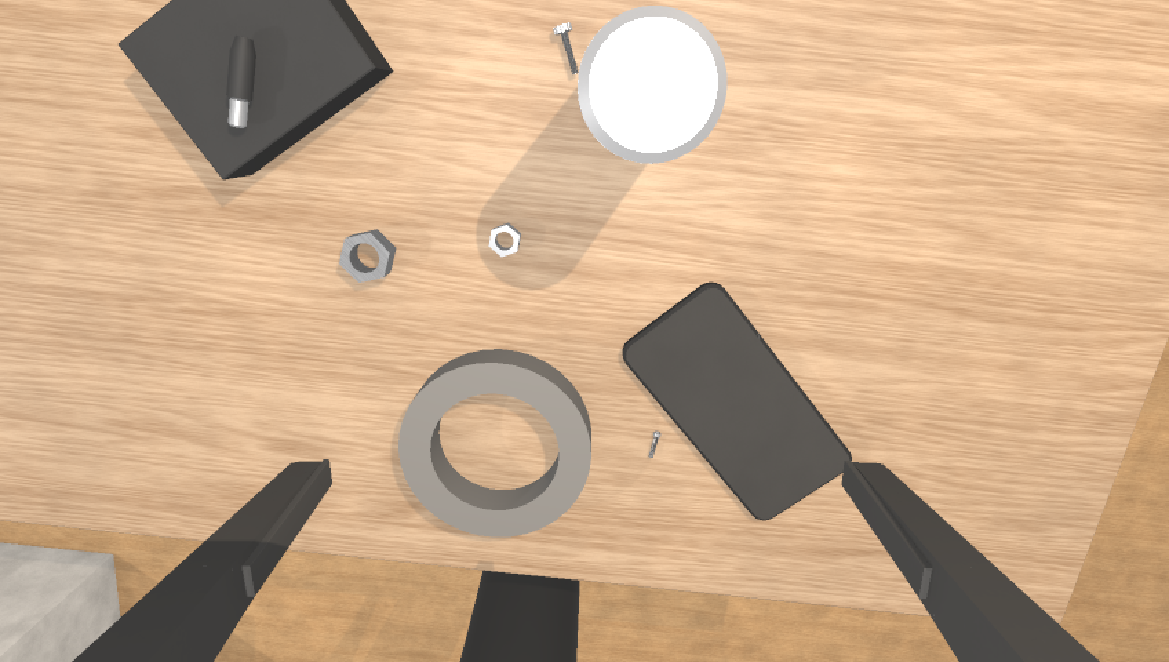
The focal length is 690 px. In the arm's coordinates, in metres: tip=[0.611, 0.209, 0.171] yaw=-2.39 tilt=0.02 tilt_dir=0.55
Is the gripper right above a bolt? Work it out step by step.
Bolt: pixel (567, 44)
Going straight down, the gripper lands at: (594, 244)
Error right in the picture ≈ -0.015 m
Error up in the picture ≈ 0.104 m
Picture right, in the arm's axes = (cos(yaw), sin(yaw)) = (cos(-2.39), sin(-2.39)) = (-0.731, -0.683)
Picture up, in the arm's axes = (-sin(yaw), cos(yaw)) = (0.683, -0.731)
Move = error right × picture right + error up × picture up = -0.015 × (-0.731, -0.683) + 0.104 × (0.683, -0.731) = (0.082, -0.066) m
Target = tip + move = (0.611, 0.209) + (0.082, -0.066) = (0.693, 0.143) m
Distance to move = √(0.082² + (-0.066)²) = 0.105 m
Lined up (within 0.02 m)? 0.105 ≥ 0.02, so no
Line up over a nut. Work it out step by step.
Nut: pixel (498, 246)
Going straight down, the gripper lands at: (594, 244)
Error right in the picture ≈ -0.054 m
Error up in the picture ≈ 0.000 m
Picture right, in the arm's axes = (cos(yaw), sin(yaw)) = (cos(-2.39), sin(-2.39)) = (-0.731, -0.683)
Picture up, in the arm's axes = (-sin(yaw), cos(yaw)) = (0.683, -0.731)
Move = error right × picture right + error up × picture up = -0.054 × (-0.731, -0.683) + 0.000 × (0.683, -0.731) = (0.039, 0.037) m
Target = tip + move = (0.611, 0.209) + (0.039, 0.037) = (0.650, 0.246) m
Distance to move = √(0.039² + 0.037²) = 0.054 m
Lined up already (within 0.02 m)? 0.054 ≥ 0.02, so no
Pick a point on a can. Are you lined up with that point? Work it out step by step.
Can: pixel (652, 84)
Going straight down, the gripper lands at: (594, 244)
Error right in the picture ≈ 0.021 m
Error up in the picture ≈ 0.079 m
Picture right, in the arm's axes = (cos(yaw), sin(yaw)) = (cos(-2.39), sin(-2.39)) = (-0.731, -0.683)
Picture up, in the arm's axes = (-sin(yaw), cos(yaw)) = (0.683, -0.731)
Move = error right × picture right + error up × picture up = 0.021 × (-0.731, -0.683) + 0.079 × (0.683, -0.731) = (0.039, -0.072) m
Target = tip + move = (0.611, 0.209) + (0.039, -0.072) = (0.650, 0.137) m
Distance to move = √(0.039² + (-0.072)²) = 0.082 m
Lined up (within 0.02 m)? 0.082 ≥ 0.02, so no
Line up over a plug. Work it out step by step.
Plug: pixel (240, 79)
Going straight down, the gripper lands at: (594, 244)
Error right in the picture ≈ -0.168 m
Error up in the picture ≈ 0.086 m
Picture right, in the arm's axes = (cos(yaw), sin(yaw)) = (cos(-2.39), sin(-2.39)) = (-0.731, -0.683)
Picture up, in the arm's axes = (-sin(yaw), cos(yaw)) = (0.683, -0.731)
Move = error right × picture right + error up × picture up = -0.168 × (-0.731, -0.683) + 0.086 × (0.683, -0.731) = (0.182, 0.052) m
Target = tip + move = (0.611, 0.209) + (0.182, 0.052) = (0.793, 0.261) m
Distance to move = √(0.182² + 0.052²) = 0.189 m
Lined up already (within 0.02 m)? 0.189 ≥ 0.02, so no
